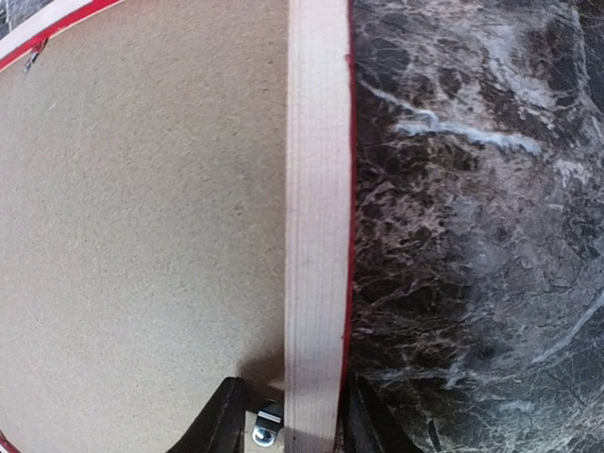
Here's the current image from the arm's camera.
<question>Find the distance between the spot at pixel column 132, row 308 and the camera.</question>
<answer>approximately 0.107 meters</answer>
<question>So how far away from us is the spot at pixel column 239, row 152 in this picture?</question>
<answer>approximately 0.095 meters</answer>
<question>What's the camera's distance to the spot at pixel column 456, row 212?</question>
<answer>approximately 0.086 meters</answer>
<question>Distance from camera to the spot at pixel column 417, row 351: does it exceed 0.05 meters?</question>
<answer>yes</answer>
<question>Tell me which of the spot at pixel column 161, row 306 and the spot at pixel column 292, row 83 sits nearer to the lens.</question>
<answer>the spot at pixel column 292, row 83</answer>
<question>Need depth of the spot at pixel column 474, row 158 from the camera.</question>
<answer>approximately 0.083 meters</answer>
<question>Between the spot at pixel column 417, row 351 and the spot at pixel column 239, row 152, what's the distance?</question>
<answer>approximately 0.083 meters</answer>
